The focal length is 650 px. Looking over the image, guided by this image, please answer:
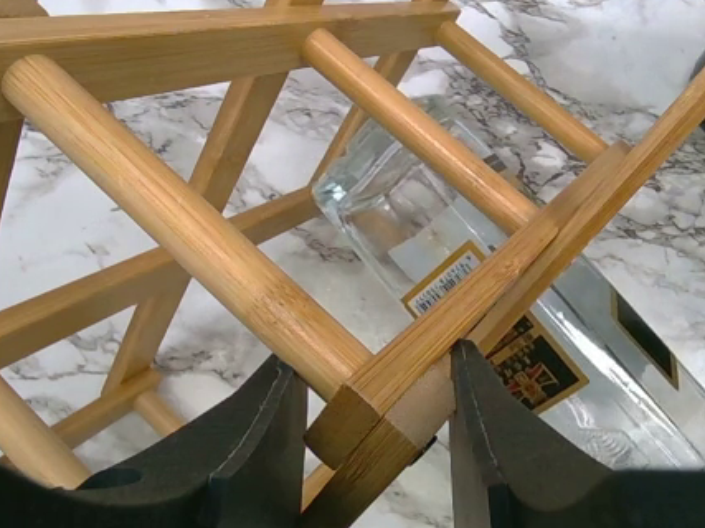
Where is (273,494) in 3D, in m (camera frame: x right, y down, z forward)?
(-0.012, 0.036, 0.101)

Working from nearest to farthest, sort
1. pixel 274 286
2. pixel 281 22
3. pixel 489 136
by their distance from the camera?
pixel 274 286
pixel 281 22
pixel 489 136

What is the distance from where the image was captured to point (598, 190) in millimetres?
182

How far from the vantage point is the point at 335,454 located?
0.123 m

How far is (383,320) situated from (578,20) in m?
0.228

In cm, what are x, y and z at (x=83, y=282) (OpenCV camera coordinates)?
(-9.4, 0.7, 23.5)

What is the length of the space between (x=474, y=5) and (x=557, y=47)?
5.8 centimetres

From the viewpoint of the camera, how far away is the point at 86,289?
23.3cm

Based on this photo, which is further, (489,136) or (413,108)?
(489,136)

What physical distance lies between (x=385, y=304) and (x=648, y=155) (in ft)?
0.679

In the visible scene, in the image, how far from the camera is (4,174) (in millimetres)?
171

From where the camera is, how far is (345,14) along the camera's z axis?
23.1 centimetres

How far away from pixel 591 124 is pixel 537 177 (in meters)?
0.049

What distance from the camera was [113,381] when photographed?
1.088ft

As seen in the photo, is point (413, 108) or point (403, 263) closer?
point (413, 108)

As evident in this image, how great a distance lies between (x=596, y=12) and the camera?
40.0cm

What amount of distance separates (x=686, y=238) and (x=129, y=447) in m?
0.329

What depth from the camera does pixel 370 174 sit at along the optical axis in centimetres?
25.8

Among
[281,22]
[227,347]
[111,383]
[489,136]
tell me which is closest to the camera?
[281,22]

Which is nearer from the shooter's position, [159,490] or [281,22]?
[159,490]

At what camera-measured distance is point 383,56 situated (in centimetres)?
29.3

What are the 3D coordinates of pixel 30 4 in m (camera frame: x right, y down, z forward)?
(-0.070, -0.057, 0.148)

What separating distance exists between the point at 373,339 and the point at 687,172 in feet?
0.691
